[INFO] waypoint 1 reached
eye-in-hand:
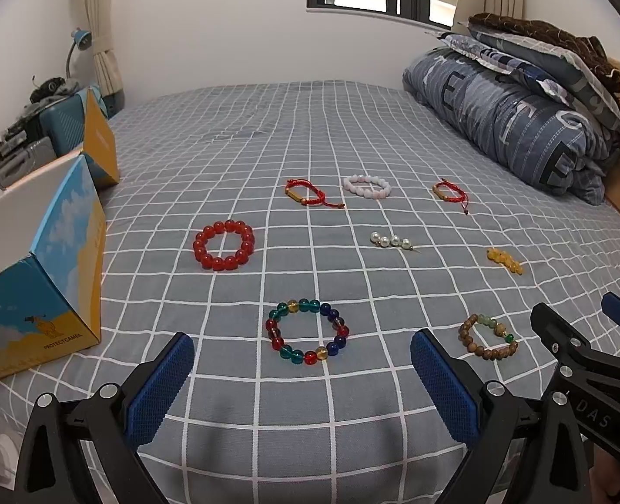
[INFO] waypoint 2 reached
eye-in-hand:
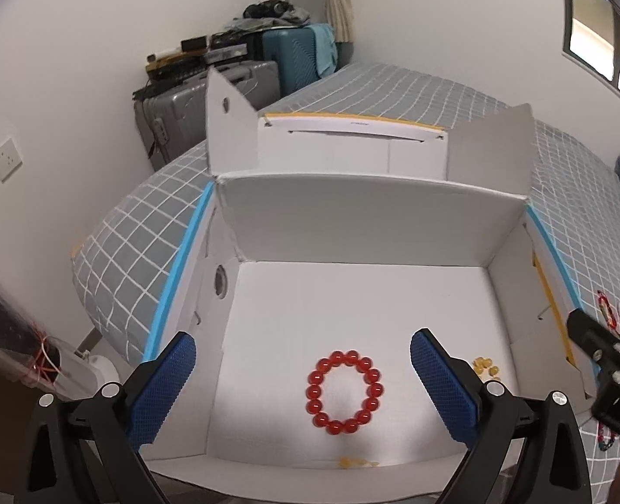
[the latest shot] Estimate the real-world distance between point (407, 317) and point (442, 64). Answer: 1184 mm
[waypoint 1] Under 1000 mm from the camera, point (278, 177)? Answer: yes
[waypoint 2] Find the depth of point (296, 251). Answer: 303 mm
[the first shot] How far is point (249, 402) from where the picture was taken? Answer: 162 mm
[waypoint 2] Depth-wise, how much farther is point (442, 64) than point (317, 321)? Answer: 589 mm
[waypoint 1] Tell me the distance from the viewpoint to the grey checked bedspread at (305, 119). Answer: 766 mm
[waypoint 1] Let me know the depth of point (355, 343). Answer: 206 mm
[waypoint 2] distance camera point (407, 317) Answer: 268 mm
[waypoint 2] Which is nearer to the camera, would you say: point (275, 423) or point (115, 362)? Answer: point (275, 423)
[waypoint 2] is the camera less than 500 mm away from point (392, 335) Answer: yes
